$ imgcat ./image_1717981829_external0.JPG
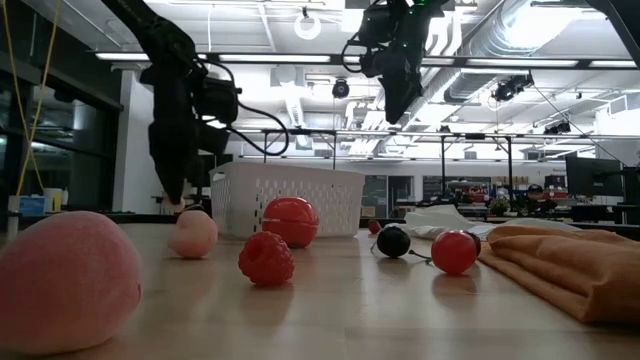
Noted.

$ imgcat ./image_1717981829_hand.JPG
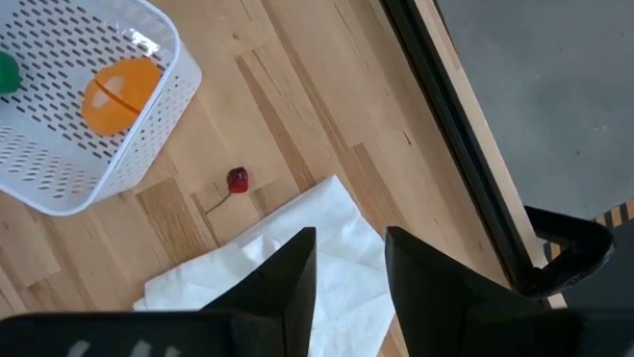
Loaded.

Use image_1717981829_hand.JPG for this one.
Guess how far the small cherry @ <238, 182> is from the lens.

around 28.9 centimeters

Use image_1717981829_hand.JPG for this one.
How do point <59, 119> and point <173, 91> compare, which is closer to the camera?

point <173, 91>

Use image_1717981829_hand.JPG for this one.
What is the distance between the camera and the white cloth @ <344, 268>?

around 29.5 centimeters

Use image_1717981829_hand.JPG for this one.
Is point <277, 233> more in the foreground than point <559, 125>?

yep

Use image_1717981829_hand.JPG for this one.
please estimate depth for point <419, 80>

around 30.5 centimeters

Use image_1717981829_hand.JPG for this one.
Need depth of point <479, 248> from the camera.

around 32.0 centimeters

